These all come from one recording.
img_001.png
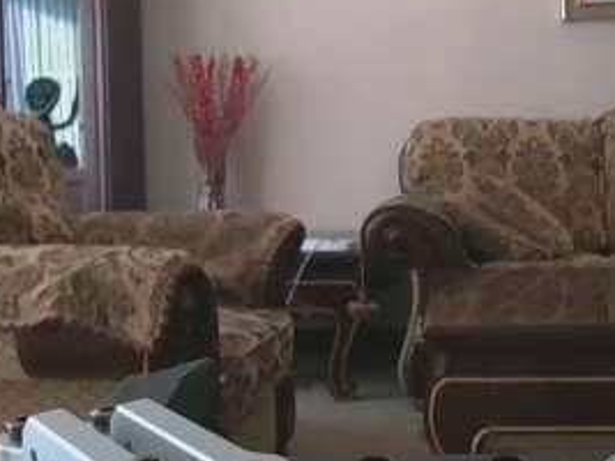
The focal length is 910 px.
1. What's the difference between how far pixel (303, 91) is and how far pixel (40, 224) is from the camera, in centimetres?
approx. 169cm
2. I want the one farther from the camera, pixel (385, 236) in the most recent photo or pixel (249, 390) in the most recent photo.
pixel (385, 236) in the most recent photo
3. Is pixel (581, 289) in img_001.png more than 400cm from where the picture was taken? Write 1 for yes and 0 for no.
0
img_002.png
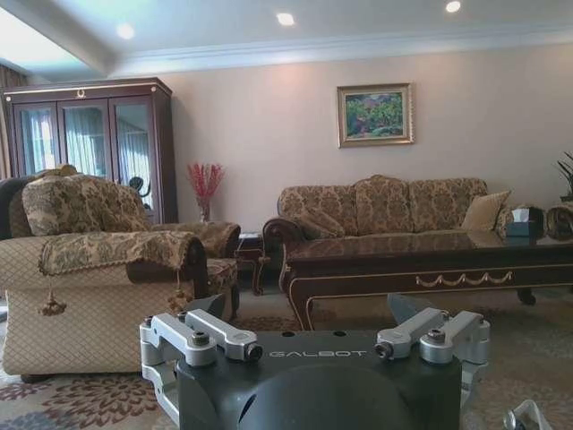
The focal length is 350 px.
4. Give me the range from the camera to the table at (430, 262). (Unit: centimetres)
approx. 165cm
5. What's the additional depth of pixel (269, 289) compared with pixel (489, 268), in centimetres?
approx. 155cm
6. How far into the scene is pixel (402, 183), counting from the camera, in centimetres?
approx. 353cm
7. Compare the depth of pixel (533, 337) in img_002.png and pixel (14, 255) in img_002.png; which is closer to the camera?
pixel (14, 255) in img_002.png
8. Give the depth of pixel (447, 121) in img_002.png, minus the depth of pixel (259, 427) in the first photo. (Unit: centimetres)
152cm
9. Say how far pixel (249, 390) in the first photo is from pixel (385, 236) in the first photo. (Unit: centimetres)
approx. 113cm
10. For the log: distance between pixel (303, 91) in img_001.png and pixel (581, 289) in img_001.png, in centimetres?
approx. 203cm
